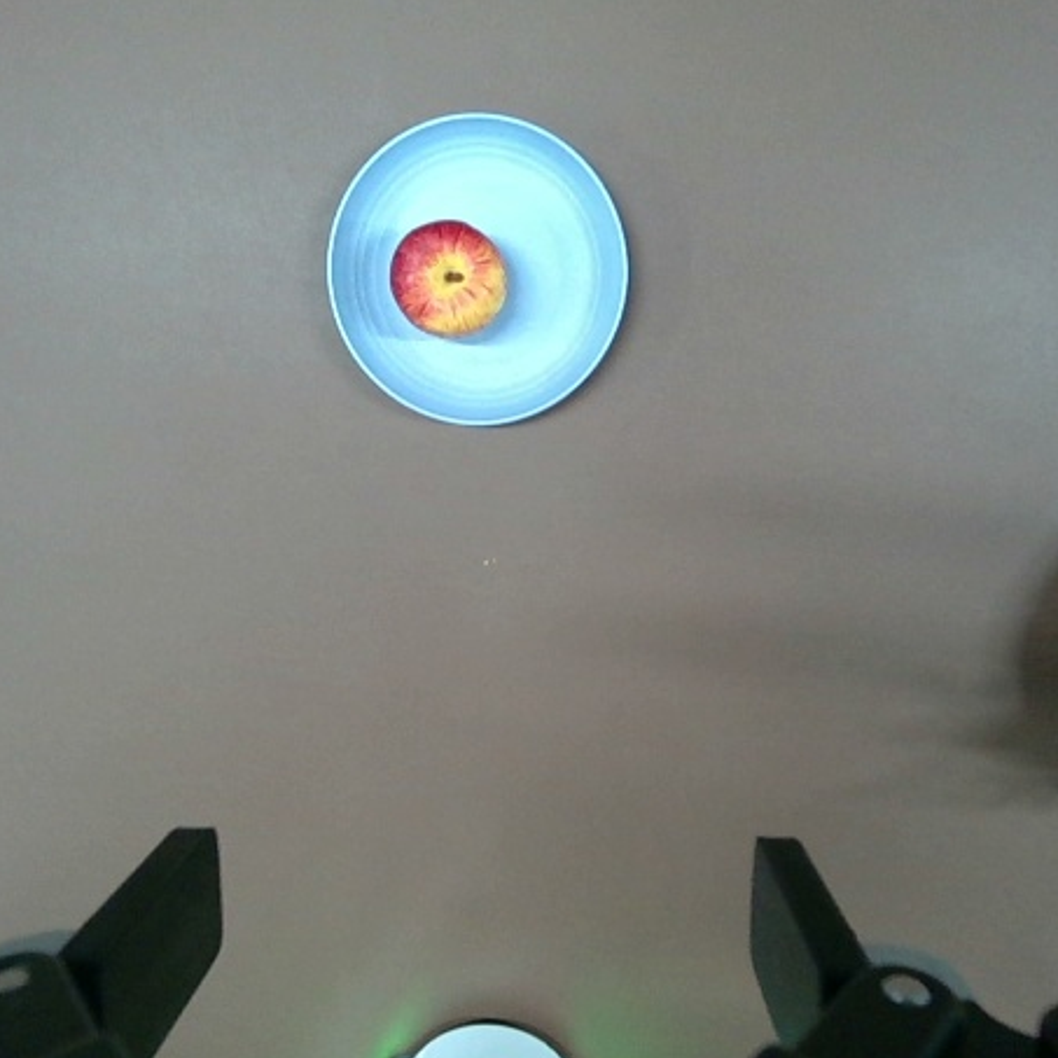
The direct distance between the blue plate at (493, 173) and the apple at (447, 262) works out to 0.08m.
The breadth of the apple is about 0.07m.
The real-world width of the blue plate is close to 0.20m.
